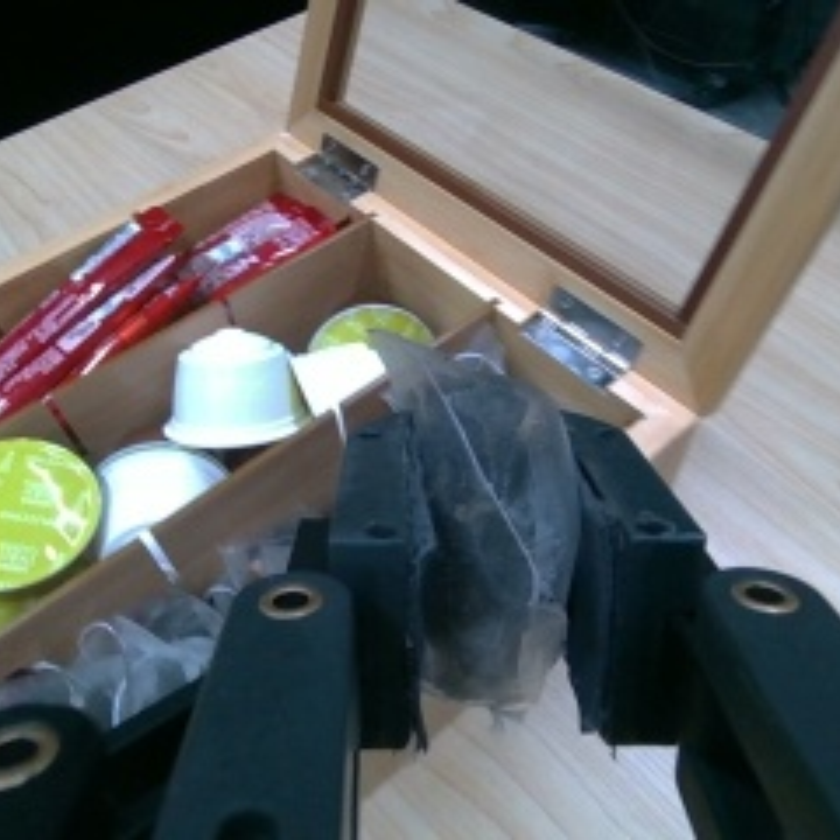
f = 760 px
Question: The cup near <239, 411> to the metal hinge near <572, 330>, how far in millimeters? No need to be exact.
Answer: 116 mm.

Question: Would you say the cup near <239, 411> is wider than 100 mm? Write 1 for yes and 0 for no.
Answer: 0

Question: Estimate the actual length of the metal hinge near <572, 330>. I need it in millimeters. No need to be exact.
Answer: 36 mm.

